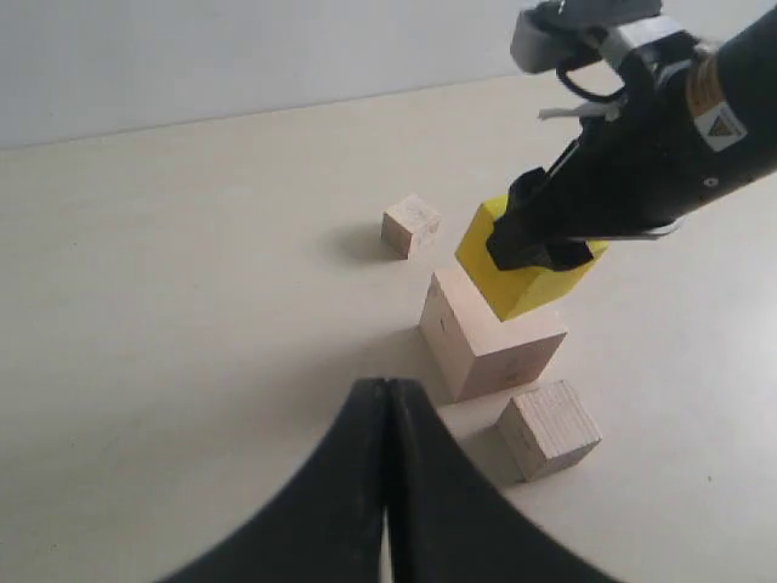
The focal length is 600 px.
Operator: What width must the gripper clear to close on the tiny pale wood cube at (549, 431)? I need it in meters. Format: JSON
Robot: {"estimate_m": 0.066}
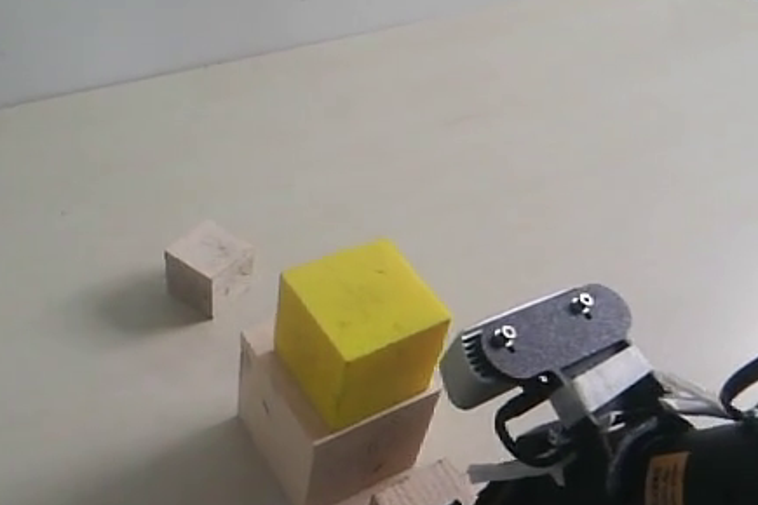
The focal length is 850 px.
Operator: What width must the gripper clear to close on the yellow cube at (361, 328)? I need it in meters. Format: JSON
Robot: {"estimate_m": 0.084}
